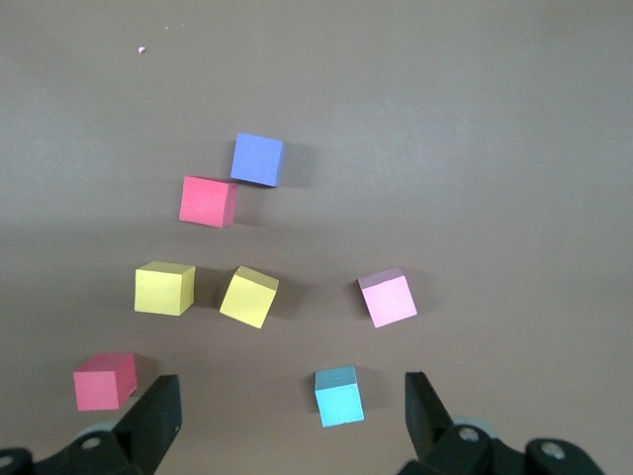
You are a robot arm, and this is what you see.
### State the lateral offset of the purple block at (386, 289) with respect to the gripper tips. Tell me briefly.
Roughly 0.107 meters to the right.

### How far forward along the gripper's pointing direction does the purple block at (386, 289) sit relative to the gripper's fingertips? Answer in a sentence.
That'd be 0.358 meters.

